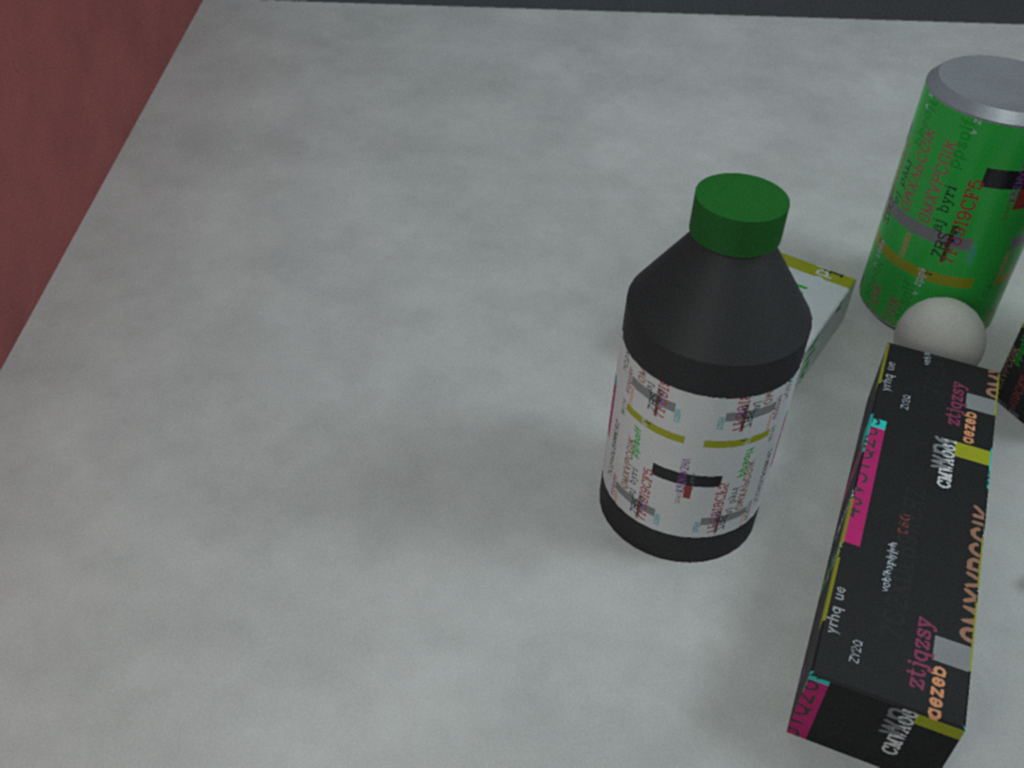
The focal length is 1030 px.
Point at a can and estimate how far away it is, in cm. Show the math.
Pixel: (954, 194)
Endpoints: (931, 297), (1008, 58)
Apparent size = √((1008 - 931)² + (297 - 58)²) = 251 px
Real size ≈ 11.1 cm
Depth = focal length · real size / apparent size = 1030 · 11.1 / 251 = 45.5 cm
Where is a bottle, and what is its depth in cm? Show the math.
Pixel: (705, 377)
Endpoints: (620, 342), (792, 391)
Apparent size = √((792 - 620)² + (391 - 342)²) = 179 px
Real size ≈ 6.1 cm
Depth = focal length · real size / apparent size = 1030 · 6.1 / 179 = 35.1 cm
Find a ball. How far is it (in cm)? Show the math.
Pixel: (943, 330)
Endpoints: (936, 354), (951, 298)
Apparent size = √((951 - 936)² + (354 - 298)²) = 58 px
Real size ≈ 2.7 cm
Depth = focal length · real size / apparent size = 1030 · 2.7 / 58 = 47.9 cm
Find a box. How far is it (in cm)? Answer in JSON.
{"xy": [904, 569], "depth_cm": 35.2}
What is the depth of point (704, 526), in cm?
38.2
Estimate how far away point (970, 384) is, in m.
0.428
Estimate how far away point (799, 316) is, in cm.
34.0
